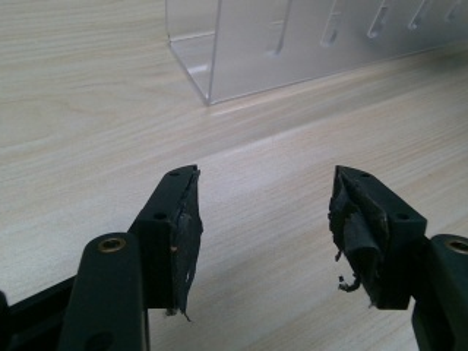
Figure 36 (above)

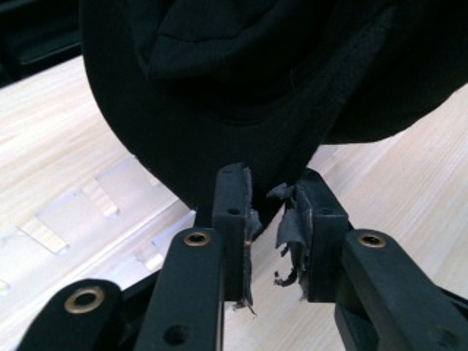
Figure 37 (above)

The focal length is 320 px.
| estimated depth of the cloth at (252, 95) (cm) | 14.8 |
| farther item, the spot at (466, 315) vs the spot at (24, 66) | spot at (24, 66) |
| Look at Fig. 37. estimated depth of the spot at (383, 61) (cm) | 9.4 |
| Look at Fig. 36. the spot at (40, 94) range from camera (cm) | 17.6 |
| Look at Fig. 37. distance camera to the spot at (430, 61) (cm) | 8.9 |
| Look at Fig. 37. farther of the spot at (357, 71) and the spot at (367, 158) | spot at (367, 158) |
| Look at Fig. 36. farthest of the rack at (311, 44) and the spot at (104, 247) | rack at (311, 44) |
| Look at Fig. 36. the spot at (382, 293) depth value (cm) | 7.7 |
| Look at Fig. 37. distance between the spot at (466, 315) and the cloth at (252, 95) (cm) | 11.5 |
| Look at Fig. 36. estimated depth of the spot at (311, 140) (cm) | 18.7 |
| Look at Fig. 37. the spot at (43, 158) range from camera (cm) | 32.3 |
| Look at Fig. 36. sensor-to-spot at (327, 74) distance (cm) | 21.3 |
